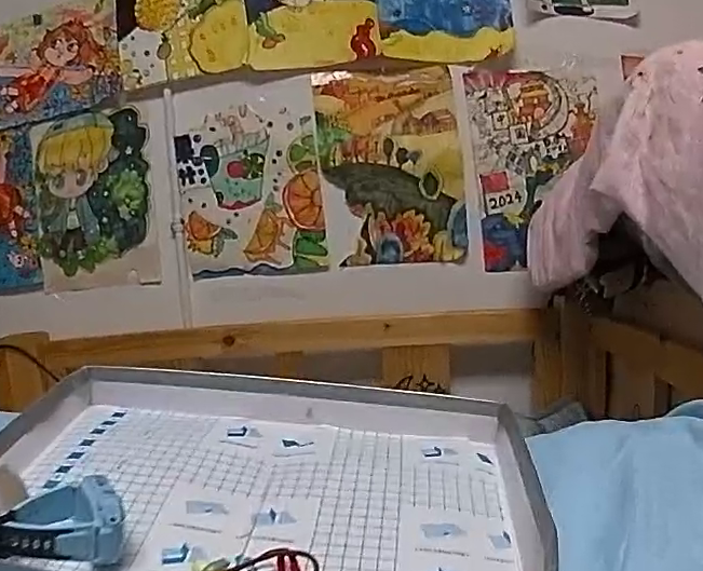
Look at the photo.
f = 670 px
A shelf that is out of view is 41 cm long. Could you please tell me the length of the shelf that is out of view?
41 cm

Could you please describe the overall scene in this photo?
A shallow, grey-rimmed tray with a white, grid-patterned surface sits in the foreground, with a light blue object and some wires near its lower edge. Behind it are wooden rails and a white wall covered in colourful drawings. Pale pink fabric hangs at the right, above light blue fabric.

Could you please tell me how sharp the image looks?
Somewhat soft and grainy

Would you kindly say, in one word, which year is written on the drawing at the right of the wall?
2024

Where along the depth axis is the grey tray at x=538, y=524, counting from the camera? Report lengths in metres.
0.351 m

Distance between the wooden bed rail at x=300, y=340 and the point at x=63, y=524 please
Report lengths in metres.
0.870 m

